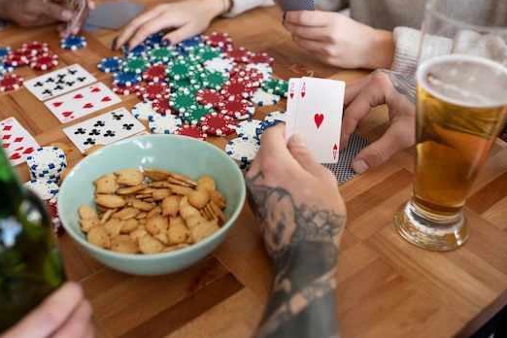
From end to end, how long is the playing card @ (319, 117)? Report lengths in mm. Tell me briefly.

Around 83 millimetres, longest side.

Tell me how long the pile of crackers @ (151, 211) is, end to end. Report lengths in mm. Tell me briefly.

Roughly 132 millimetres at its longest.

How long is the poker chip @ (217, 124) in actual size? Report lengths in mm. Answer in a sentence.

It comes to about 39 millimetres.

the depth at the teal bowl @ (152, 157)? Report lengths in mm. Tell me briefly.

800 millimetres from the camera.

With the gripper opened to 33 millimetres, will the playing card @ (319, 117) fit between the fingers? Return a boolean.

false

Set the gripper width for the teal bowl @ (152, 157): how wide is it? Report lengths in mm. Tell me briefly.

About 174 millimetres.

